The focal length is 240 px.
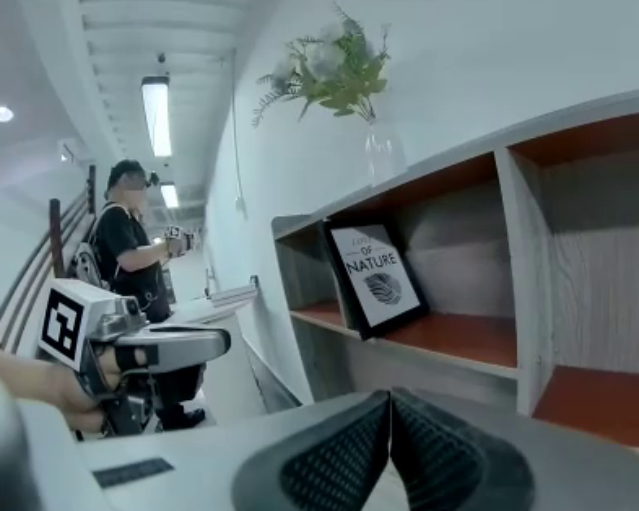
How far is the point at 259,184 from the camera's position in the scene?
127.6cm

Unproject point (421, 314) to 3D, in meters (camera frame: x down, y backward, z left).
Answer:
(0.106, -0.396, -0.177)

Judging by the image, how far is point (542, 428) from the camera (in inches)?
1.81

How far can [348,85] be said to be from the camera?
352 mm

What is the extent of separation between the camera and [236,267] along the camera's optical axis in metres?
2.267

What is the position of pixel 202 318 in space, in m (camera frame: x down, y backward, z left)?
(0.299, -1.199, 0.587)

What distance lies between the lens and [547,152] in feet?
0.507

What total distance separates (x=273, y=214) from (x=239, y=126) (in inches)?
33.96

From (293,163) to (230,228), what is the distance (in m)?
1.565

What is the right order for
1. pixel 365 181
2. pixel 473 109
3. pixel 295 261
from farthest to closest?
pixel 295 261 > pixel 365 181 > pixel 473 109

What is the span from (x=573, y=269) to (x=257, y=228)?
1.400 m

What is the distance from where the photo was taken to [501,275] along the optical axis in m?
0.280

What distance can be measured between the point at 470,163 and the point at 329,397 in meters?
0.768

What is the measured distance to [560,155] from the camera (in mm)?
161

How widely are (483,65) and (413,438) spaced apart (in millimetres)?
428

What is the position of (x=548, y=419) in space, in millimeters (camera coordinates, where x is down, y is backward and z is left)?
(167, -143, -216)

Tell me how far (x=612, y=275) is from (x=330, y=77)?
47.5cm

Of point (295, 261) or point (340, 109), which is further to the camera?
point (295, 261)

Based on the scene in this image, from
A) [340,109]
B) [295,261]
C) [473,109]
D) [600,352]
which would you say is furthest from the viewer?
[295,261]

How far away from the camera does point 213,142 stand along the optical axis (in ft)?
9.016

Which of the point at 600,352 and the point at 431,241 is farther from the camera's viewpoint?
the point at 431,241

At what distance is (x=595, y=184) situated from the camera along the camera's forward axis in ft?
0.507

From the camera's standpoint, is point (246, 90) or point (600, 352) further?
point (246, 90)
